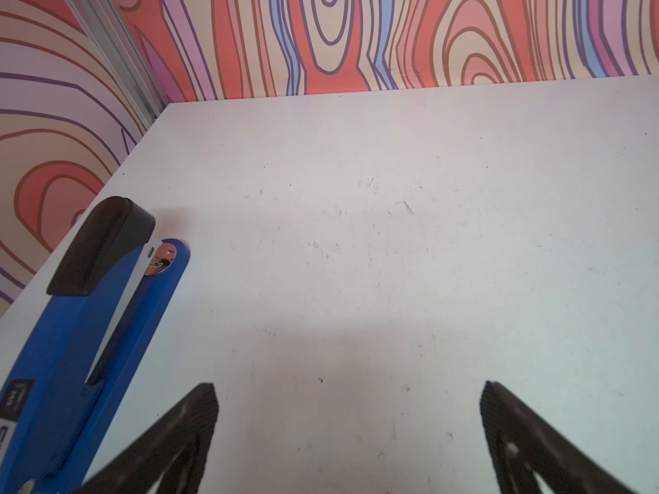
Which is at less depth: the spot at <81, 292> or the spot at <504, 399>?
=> spot at <504, 399>
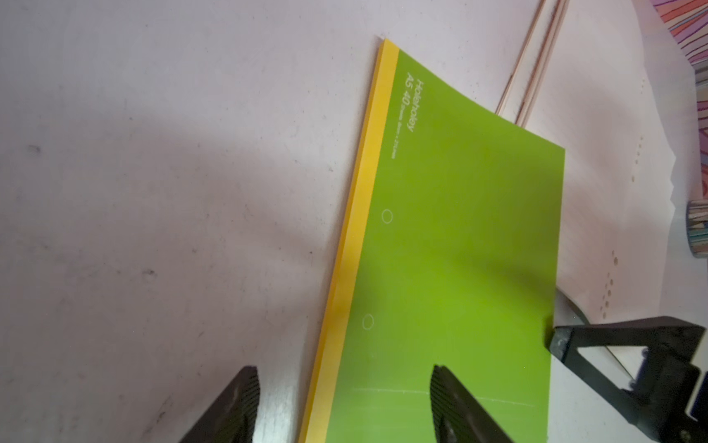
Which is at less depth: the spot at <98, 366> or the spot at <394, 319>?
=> spot at <98, 366>
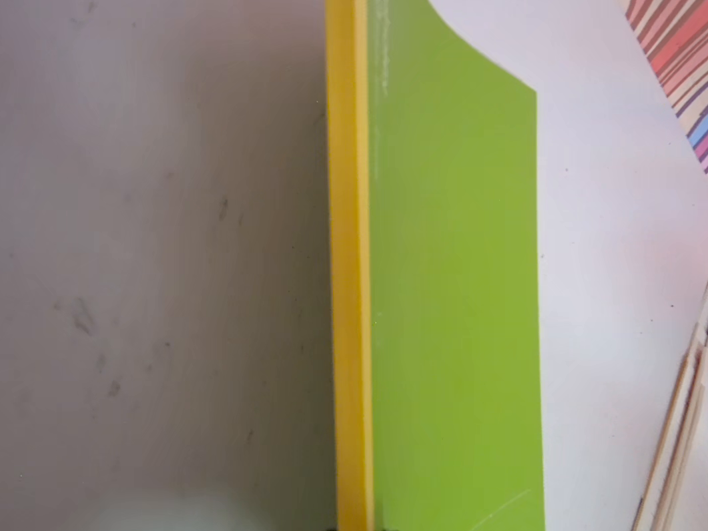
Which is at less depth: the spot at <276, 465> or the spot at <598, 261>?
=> spot at <276, 465>
